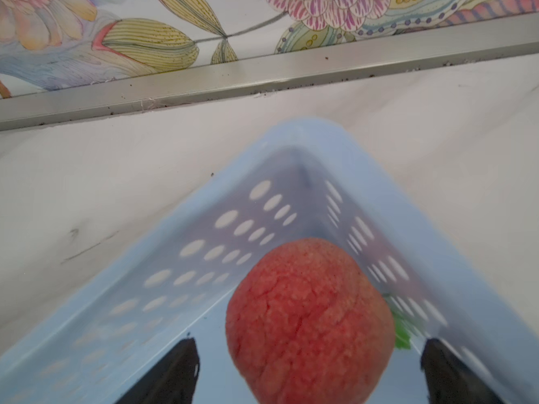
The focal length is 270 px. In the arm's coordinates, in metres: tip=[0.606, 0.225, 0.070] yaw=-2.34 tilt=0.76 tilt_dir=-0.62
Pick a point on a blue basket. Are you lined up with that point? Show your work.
Blue basket: pixel (225, 230)
Spot straight below the gripper: (308, 358)
Error right in the picture ≈ -0.027 m
Error up in the picture ≈ 0.039 m
Picture right, in the arm's axes = (cos(yaw), sin(yaw)) = (cos(-2.34), sin(-2.34)) = (-0.696, -0.718)
Picture up, in the arm's axes = (-sin(yaw), cos(yaw)) = (0.718, -0.696)
Move = error right * picture right + error up * picture up = -0.027 * (-0.696, -0.718) + 0.039 * (0.718, -0.696) = (0.047, -0.008) m
Goal = tip + move = (0.606, 0.225) + (0.047, -0.008) = (0.653, 0.217) m
Length of the move = sqrt(0.047^2 + (-0.008)^2) = 0.048 m
Lined up (within 0.02 m)? 0.048 >= 0.02, so no
